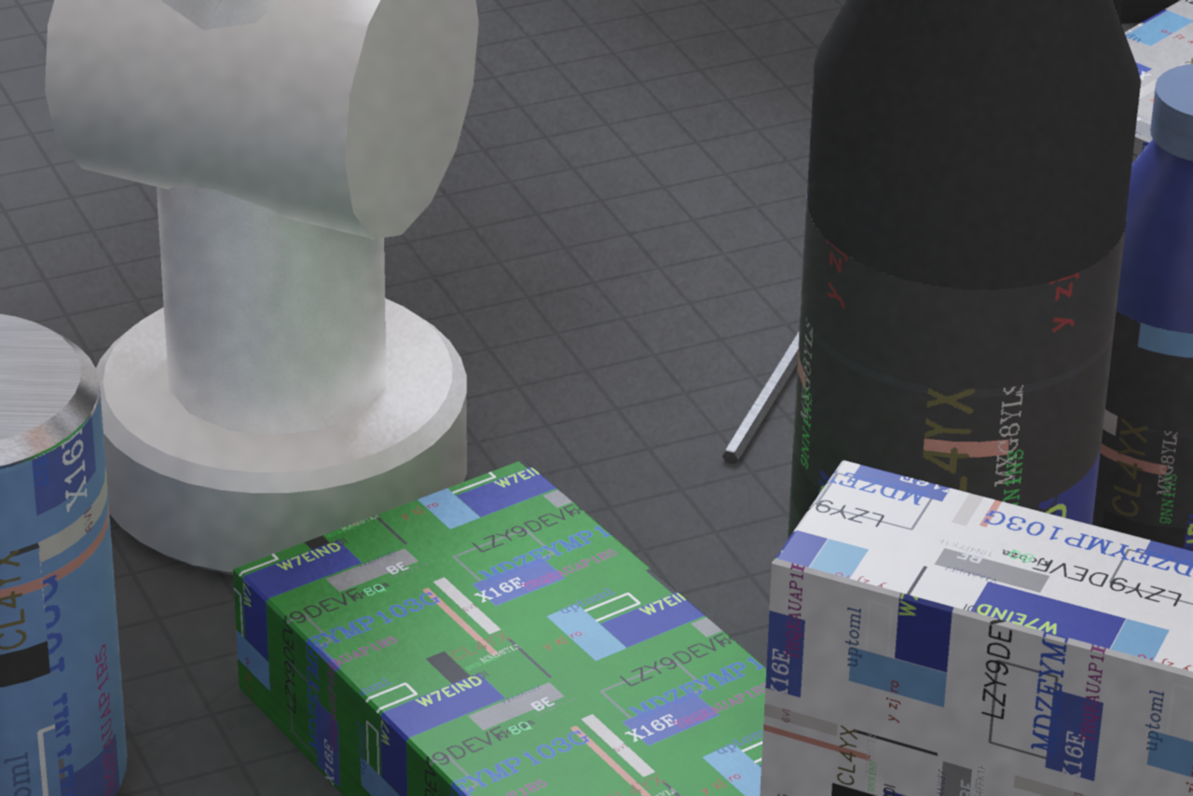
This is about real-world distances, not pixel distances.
How far is point (602, 376) to point (211, 265)?
The segment joining point (602, 376) and point (211, 265) has a length of 6.2 inches.
Give the depth of point (860, 639) relative to the camera.
Point (860, 639) sits 27.8 inches from the camera.
Measured from the camera, is point (602, 376) farther than point (1115, 195)?
yes
Tell me the distance from the viewpoint to point (211, 265).
Point (211, 265) has a depth from the camera of 37.7 inches.
camera to point (790, 679) distance pls
The depth at point (790, 679) is 28.3 inches.
I want to know how far point (257, 792) is from the camera.
The camera sees point (257, 792) at a depth of 36.0 inches.
Estimate the true distance between point (787, 417) and point (790, 679).
The Euclidean distance from point (787, 417) to point (790, 679) measures 13.5 inches.
is point (787, 417) closer than 60 inches to the camera
yes
